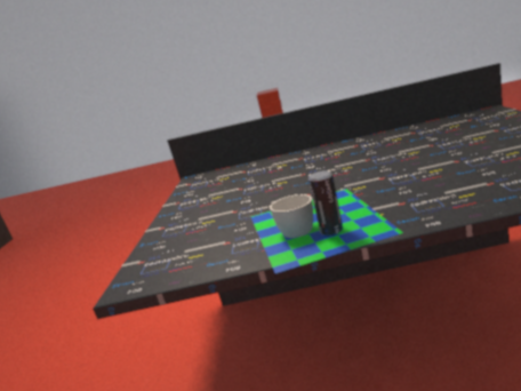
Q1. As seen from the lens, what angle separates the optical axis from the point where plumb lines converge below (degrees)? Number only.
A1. 73

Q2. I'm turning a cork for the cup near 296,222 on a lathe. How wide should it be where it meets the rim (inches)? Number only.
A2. 4

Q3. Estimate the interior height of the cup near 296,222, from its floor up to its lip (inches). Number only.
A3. 3

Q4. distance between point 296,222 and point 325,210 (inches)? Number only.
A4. 3

